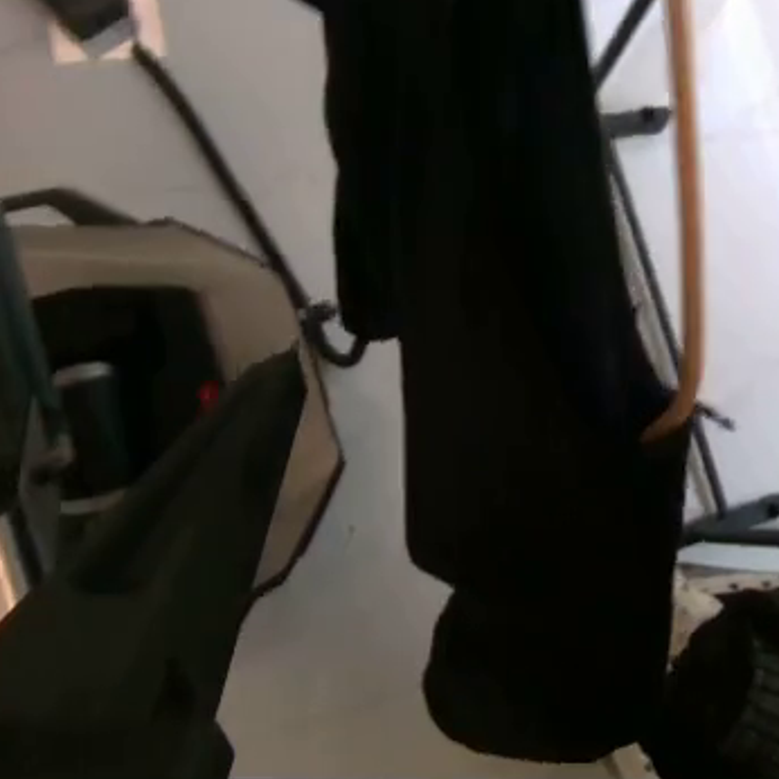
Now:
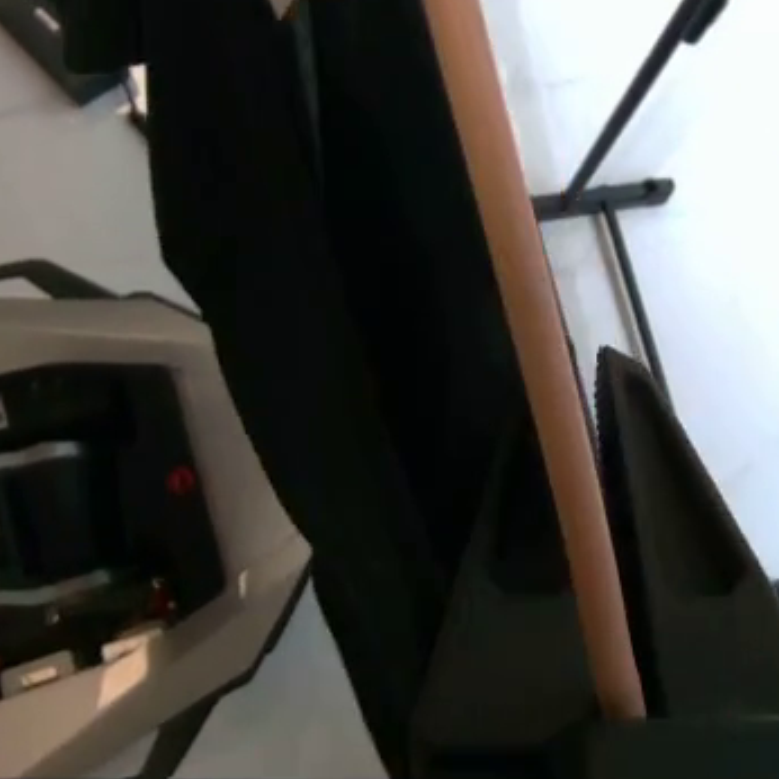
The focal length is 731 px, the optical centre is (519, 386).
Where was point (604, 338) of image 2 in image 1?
hidden
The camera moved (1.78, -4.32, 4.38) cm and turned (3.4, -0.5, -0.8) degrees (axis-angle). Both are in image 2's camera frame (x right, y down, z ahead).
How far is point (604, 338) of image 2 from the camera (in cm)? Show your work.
Match in image 1: hidden, so can't triangulate
Depth by eye ≈ 101.4 cm
